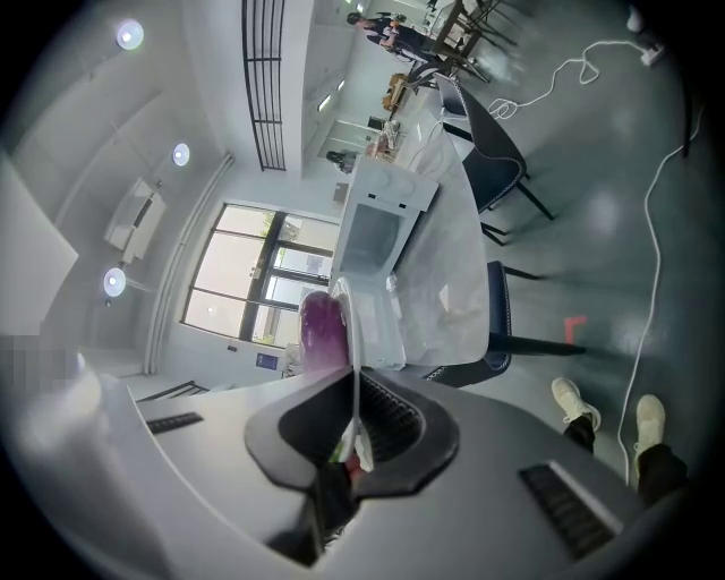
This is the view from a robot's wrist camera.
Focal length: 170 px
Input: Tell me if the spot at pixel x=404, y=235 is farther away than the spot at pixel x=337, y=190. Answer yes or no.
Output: no
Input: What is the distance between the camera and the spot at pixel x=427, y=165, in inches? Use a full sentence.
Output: The picture puts the spot at pixel x=427, y=165 at a depth of 20.6 inches.
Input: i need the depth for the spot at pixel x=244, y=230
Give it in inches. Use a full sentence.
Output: Along the camera's viewing axis, the spot at pixel x=244, y=230 is 152.7 inches out.
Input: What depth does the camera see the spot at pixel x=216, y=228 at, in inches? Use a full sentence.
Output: The distance from the camera to the spot at pixel x=216, y=228 comes out to 144.7 inches.
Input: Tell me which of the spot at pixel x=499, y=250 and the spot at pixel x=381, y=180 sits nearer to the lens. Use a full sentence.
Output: The nearer to the camera, of the spot at pixel x=499, y=250 and the spot at pixel x=381, y=180, is the spot at pixel x=381, y=180.
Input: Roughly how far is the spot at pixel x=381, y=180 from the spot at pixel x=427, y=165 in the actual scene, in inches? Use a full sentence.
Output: distance from the spot at pixel x=381, y=180 to the spot at pixel x=427, y=165 is roughly 10.0 inches
